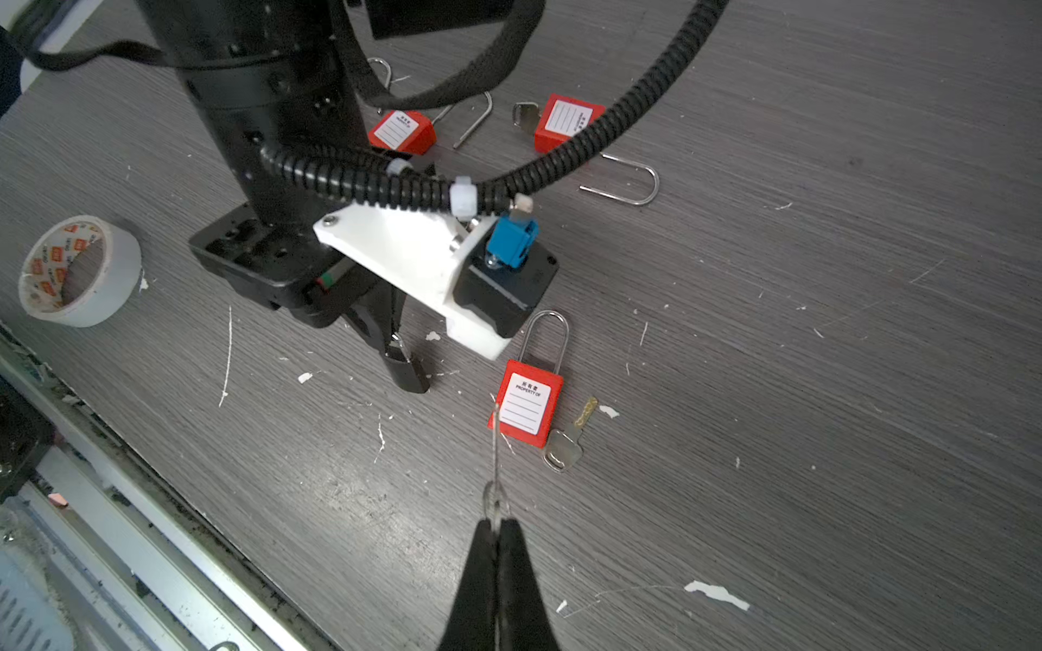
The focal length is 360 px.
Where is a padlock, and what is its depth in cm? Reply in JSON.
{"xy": [529, 389], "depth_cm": 23.9}
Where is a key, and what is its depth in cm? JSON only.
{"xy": [562, 453], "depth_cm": 24.3}
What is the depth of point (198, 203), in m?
0.347
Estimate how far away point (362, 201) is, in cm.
11.6
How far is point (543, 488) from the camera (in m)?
0.241
